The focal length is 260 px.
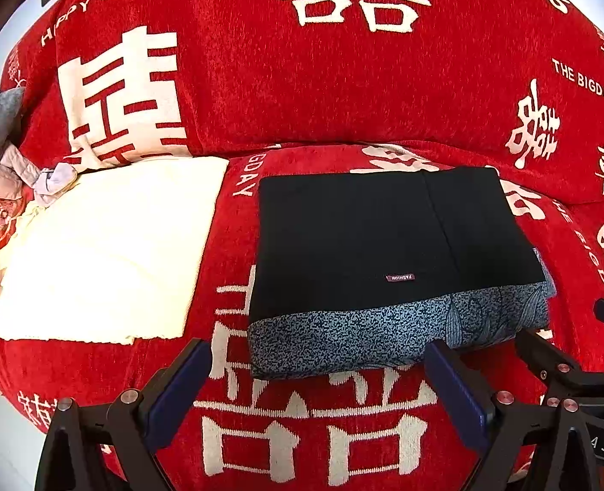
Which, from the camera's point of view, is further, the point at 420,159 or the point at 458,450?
the point at 420,159

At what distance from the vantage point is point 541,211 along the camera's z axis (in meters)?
0.326

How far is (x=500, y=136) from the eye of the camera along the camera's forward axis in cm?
38.8

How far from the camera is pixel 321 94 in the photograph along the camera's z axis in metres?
0.398

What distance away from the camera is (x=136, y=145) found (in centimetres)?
46.8

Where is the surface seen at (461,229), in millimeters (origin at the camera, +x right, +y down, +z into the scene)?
(139, -16, 202)

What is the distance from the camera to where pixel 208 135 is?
18.39 inches

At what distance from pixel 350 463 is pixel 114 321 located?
0.266 meters

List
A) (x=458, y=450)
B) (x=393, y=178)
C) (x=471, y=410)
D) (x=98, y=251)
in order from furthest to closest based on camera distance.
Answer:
(x=98, y=251) > (x=393, y=178) > (x=458, y=450) > (x=471, y=410)

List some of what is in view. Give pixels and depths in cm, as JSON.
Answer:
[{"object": "red sofa cover", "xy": [315, 80], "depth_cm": 38.3}]

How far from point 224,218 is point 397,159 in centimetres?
30.6

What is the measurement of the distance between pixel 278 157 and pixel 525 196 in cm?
46.4

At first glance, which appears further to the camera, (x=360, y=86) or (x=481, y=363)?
(x=360, y=86)

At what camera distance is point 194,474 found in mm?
132

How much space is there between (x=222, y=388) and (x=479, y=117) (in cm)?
56.1

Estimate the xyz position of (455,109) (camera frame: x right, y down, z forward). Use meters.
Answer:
(0.270, -0.251, 0.373)

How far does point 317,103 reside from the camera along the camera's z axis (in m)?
0.410

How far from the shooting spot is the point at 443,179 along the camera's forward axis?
24.1cm
